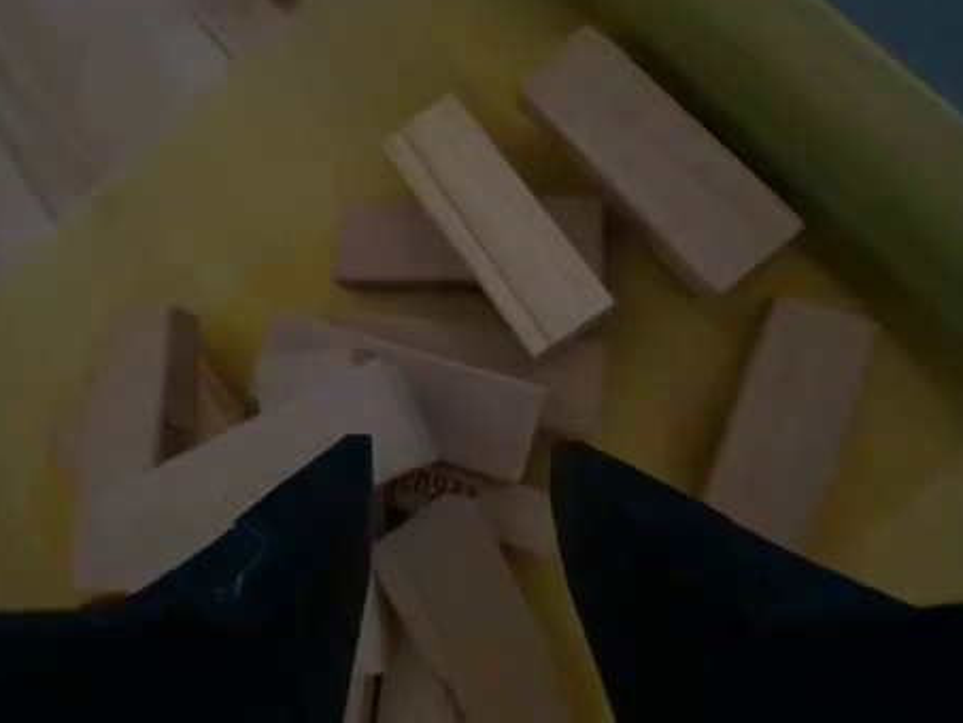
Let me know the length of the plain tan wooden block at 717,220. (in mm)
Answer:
About 74 mm.
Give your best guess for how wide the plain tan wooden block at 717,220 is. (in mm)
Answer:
About 30 mm.
